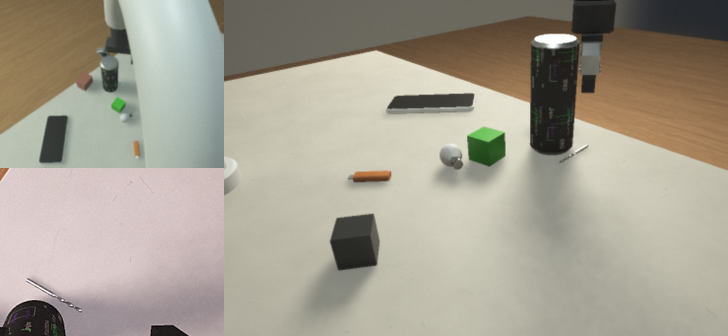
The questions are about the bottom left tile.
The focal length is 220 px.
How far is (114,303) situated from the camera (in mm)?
206

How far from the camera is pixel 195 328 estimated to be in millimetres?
231

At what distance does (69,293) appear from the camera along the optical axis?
0.636 ft

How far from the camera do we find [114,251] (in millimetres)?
201

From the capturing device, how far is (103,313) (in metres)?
0.20

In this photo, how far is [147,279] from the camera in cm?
21.2

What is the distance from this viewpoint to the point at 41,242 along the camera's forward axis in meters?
0.18

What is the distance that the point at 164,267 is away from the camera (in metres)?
0.21

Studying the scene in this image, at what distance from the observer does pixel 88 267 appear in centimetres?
19.6

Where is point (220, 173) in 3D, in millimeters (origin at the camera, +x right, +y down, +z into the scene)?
(84, -62, 217)
